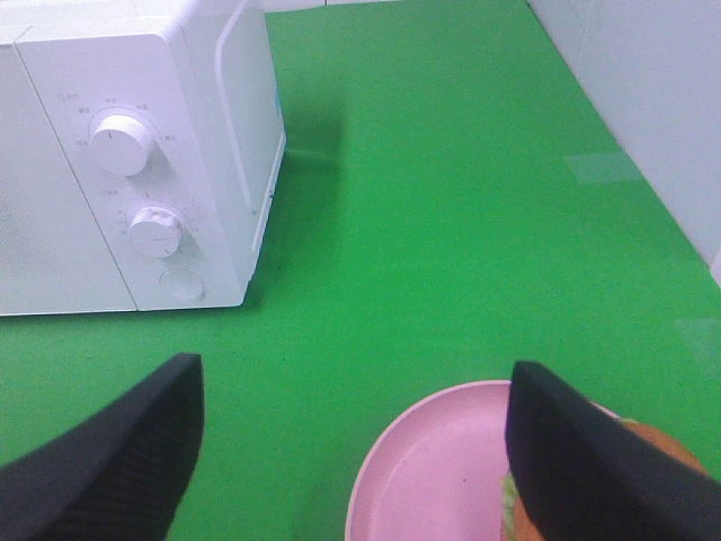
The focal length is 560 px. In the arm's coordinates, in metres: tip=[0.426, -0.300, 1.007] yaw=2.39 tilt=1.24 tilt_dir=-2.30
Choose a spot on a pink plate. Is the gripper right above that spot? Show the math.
Pink plate: at (434, 475)
Spot straight below the gripper: below the image
Error right in the image: about 0.039 m
Error up in the image: about 0.114 m
Image right, in the arm's axes = (cos(yaw), sin(yaw)) = (cos(2.39), sin(2.39)) = (-0.731, 0.683)
Image up, in the arm's axes = (-sin(yaw), cos(yaw)) = (-0.683, -0.731)
Move = error right * image right + error up * image up = 0.039 * (-0.731, 0.683) + 0.114 * (-0.683, -0.731) = (-0.106, -0.057) m
Target = tip + move = (0.426, -0.300) + (-0.106, -0.057) = (0.320, -0.357) m
Distance to move = sqrt((-0.106)^2 + (-0.057)^2) = 0.120 m
Lined up (within 0.02 m)? 0.120 >= 0.02, so no
